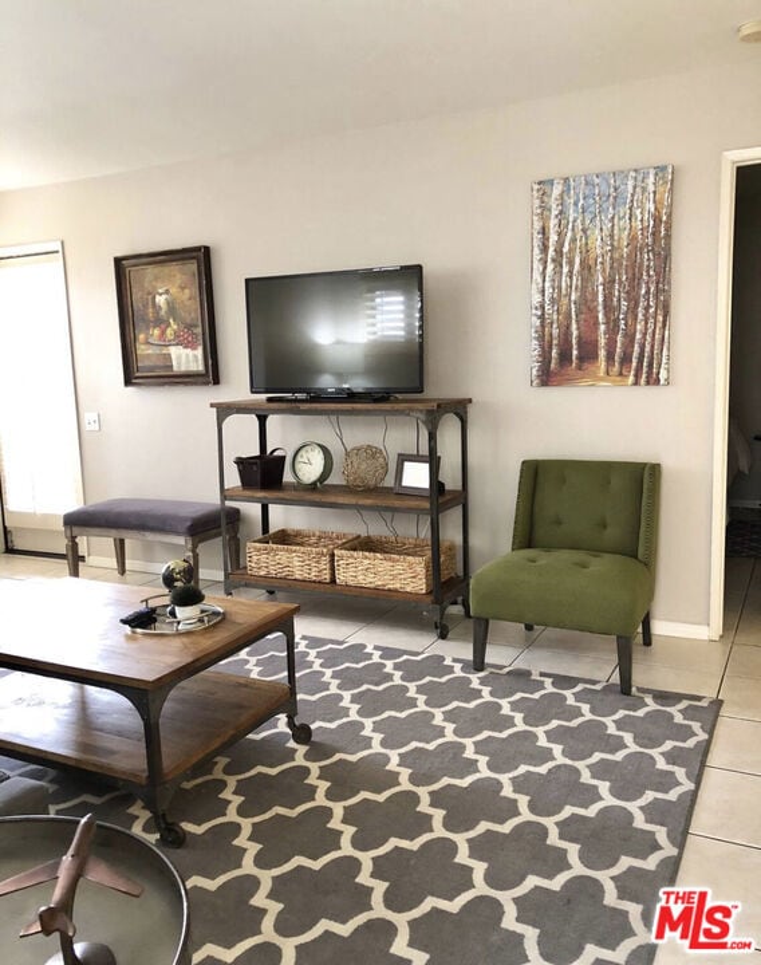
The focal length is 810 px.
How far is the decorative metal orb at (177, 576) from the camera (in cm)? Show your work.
Endpoints: (160, 574), (194, 574)
True size ≈ 11.2 cm
Size in the image = 194 - 160 = 34 px
Depth = focal length · true size / size in the image = 810 · 11.2 / 34 = 266.8 cm
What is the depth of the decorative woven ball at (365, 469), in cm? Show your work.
Endpoints: (342, 466), (388, 466)
True size ≈ 23.9 cm
Size in the image = 388 - 342 = 46 px
Depth = focal length · true size / size in the image = 810 · 23.9 / 46 = 420.8 cm
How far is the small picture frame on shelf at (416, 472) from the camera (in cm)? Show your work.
Endpoints: (394, 484), (444, 484)
True size ≈ 24.8 cm
Size in the image = 444 - 394 = 50 px
Depth = focal length · true size / size in the image = 810 · 24.8 / 50 = 401.8 cm
